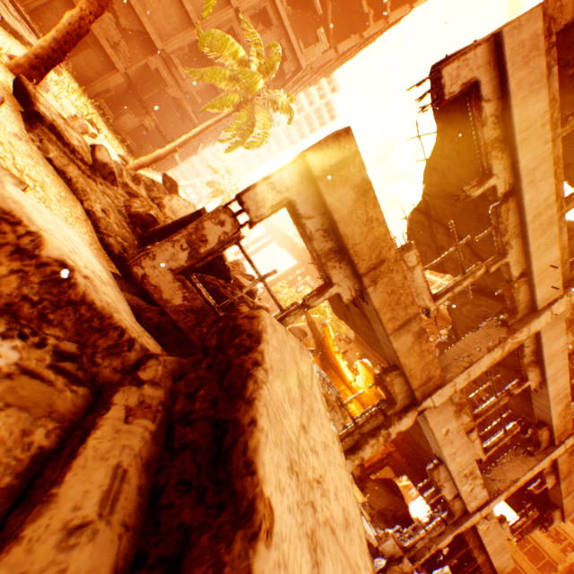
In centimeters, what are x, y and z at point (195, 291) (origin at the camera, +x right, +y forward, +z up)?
(-114, 359, -5)

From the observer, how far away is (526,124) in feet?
13.7

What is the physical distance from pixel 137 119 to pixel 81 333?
24.7 m

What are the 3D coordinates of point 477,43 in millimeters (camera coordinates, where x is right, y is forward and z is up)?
(2468, 3717, 3153)

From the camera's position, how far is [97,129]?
32.1 feet

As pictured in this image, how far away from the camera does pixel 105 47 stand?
19203 millimetres

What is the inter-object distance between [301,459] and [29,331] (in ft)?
6.98

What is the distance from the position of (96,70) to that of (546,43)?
84.2 ft

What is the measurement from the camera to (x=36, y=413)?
177 centimetres

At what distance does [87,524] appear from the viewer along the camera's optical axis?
1358 millimetres

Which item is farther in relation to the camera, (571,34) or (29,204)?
(571,34)

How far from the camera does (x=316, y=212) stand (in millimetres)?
3713

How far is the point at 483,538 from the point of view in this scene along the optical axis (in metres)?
8.38

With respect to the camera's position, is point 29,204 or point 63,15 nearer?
point 29,204

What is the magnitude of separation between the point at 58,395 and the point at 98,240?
14.9 ft

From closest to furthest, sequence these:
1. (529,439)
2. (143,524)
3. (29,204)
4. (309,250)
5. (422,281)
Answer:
(143,524), (29,204), (309,250), (422,281), (529,439)

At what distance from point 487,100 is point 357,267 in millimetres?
2905

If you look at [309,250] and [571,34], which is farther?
[571,34]

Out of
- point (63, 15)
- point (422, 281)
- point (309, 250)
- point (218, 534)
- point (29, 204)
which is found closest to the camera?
point (218, 534)

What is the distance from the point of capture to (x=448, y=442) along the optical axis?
6203 mm

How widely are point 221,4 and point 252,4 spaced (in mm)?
2276

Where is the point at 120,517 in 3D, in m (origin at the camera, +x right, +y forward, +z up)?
(-0.87, 1.49, -1.20)

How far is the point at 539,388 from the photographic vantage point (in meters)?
6.98
